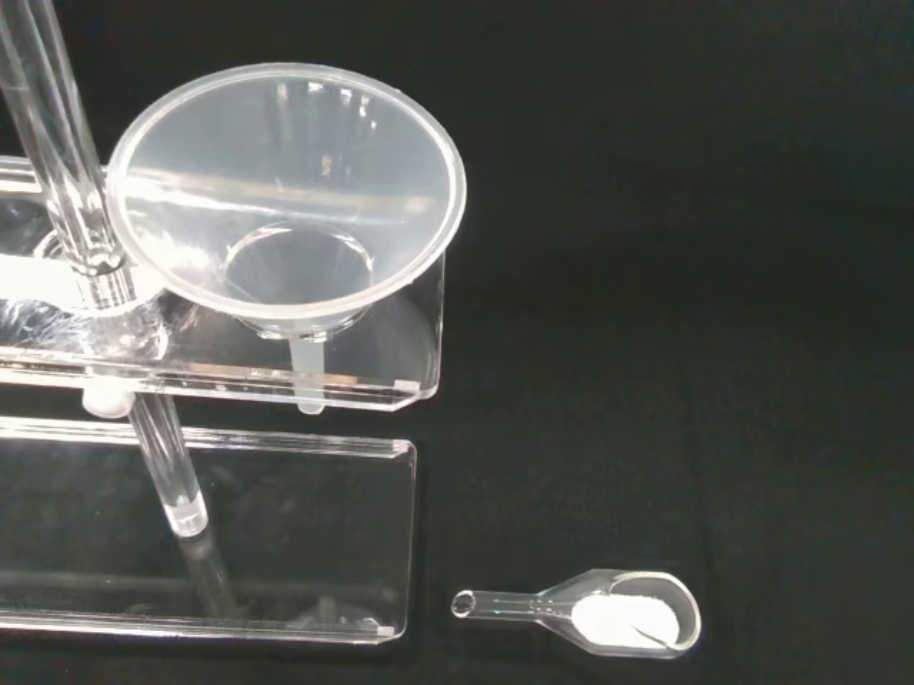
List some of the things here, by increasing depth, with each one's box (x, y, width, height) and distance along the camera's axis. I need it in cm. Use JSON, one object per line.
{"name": "clear acrylic funnel stand", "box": [0, 0, 464, 645], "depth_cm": 25.0}
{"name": "clear plastic funnel", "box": [107, 64, 359, 274], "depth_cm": 25.3}
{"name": "white powder", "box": [571, 594, 109, 55], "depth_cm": 37.9}
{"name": "glass weighing scoop", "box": [451, 569, 250, 90], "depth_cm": 38.0}

